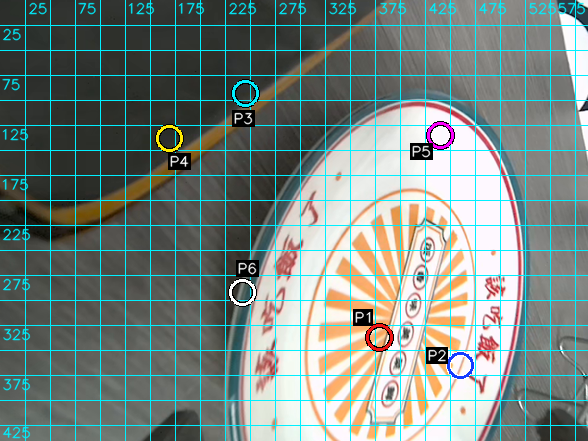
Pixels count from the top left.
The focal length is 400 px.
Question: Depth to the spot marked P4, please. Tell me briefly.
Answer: Estimated at 0.089 meters.

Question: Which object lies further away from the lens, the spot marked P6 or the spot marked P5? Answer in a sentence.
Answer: That would be the spot marked P5.

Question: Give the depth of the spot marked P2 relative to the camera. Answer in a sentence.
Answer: I'd estimate 0.227 meters.

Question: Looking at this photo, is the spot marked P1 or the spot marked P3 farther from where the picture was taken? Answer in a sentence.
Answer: It would be the spot marked P1.

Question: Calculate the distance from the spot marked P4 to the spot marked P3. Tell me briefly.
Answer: Approximately 0.021 meters.

